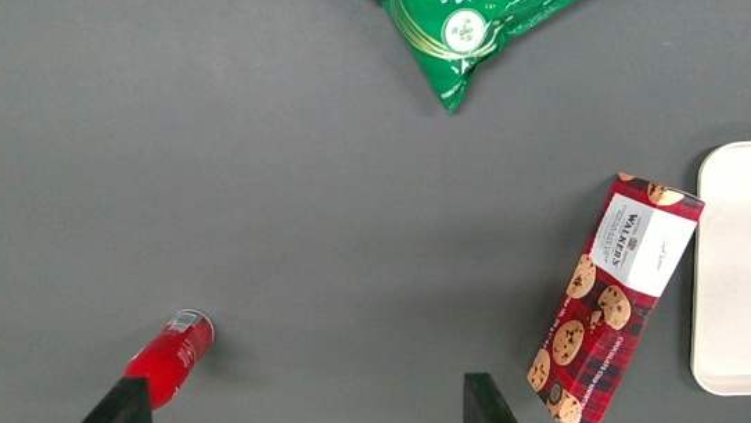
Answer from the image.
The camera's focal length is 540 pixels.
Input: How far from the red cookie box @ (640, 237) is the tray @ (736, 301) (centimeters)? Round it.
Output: The distance is about 19 cm.
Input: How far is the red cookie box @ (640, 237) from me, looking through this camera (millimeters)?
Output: It's 466 mm away.
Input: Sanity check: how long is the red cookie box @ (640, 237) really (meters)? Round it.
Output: About 0.24 m.
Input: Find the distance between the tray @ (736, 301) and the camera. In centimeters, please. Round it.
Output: 55 cm from the camera.
